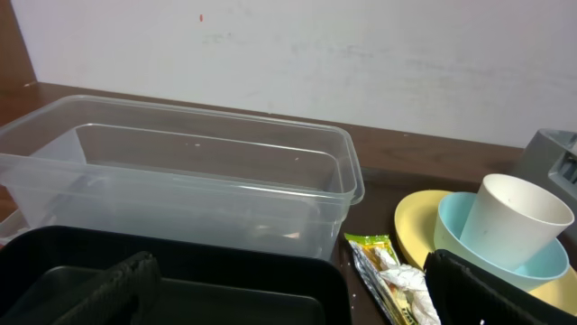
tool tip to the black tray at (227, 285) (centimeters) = 19.3
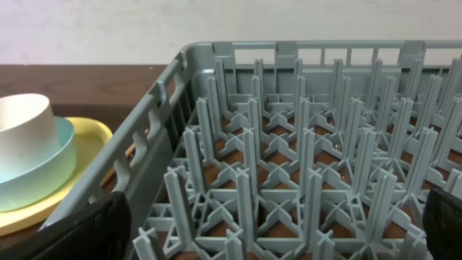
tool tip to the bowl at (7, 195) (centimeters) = 31.2
